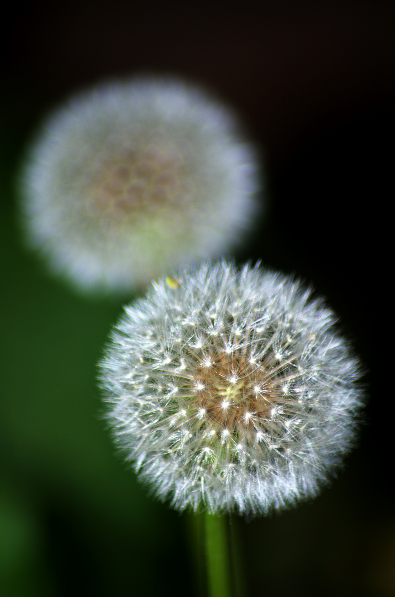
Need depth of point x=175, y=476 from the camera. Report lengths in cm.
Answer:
Its depth is about 11.2 cm.
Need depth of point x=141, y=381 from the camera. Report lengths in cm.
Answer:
Its depth is about 11.5 cm.
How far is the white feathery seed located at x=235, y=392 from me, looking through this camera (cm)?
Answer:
Somewhere near 11.2 cm.
